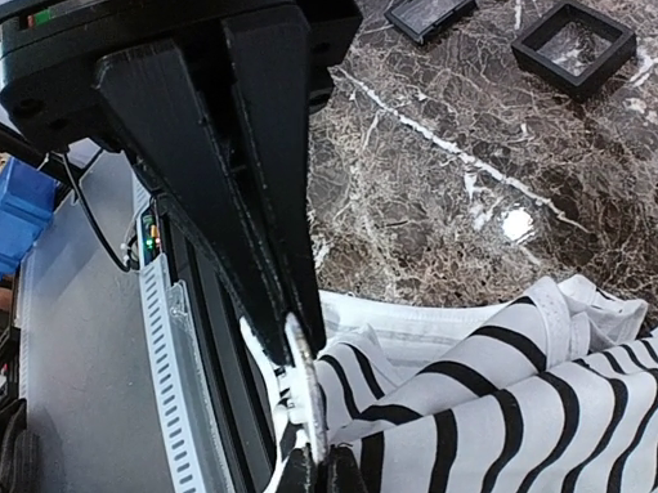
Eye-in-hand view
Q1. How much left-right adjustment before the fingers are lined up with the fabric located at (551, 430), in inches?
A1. Right by 2.5 inches.

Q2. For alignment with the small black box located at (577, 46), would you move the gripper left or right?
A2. Right.

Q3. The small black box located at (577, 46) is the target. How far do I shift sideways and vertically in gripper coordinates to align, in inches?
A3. Right by 7.5 inches, then up by 4.0 inches.

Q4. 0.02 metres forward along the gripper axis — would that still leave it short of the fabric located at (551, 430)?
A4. Nope.

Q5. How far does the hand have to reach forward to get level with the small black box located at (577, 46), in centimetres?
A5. 24.4 centimetres.

